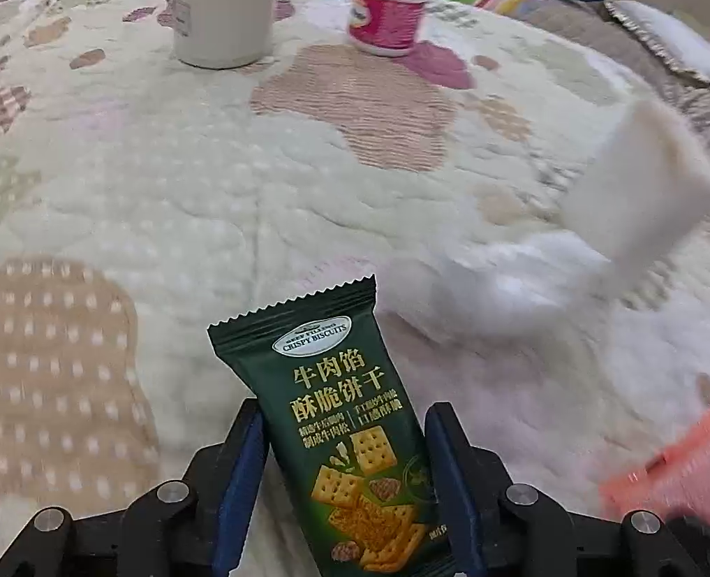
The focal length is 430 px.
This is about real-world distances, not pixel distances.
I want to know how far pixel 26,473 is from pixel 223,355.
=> The distance is about 8.5 cm.
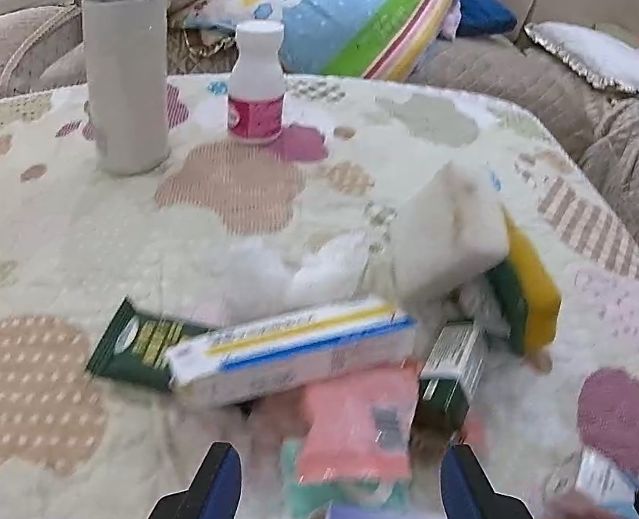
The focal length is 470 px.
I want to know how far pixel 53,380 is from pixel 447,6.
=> The distance is about 115.4 cm.
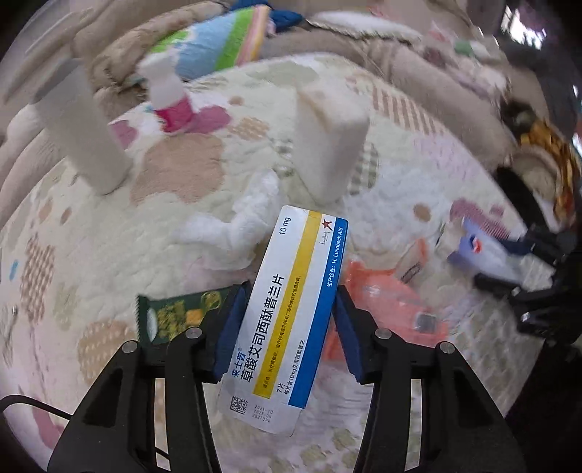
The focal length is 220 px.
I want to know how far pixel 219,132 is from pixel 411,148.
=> The distance is about 23.6 cm.
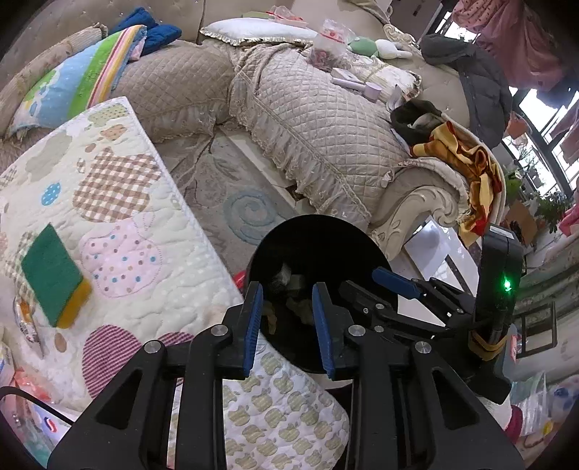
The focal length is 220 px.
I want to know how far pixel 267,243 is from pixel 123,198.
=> The distance is about 18.5 cm.
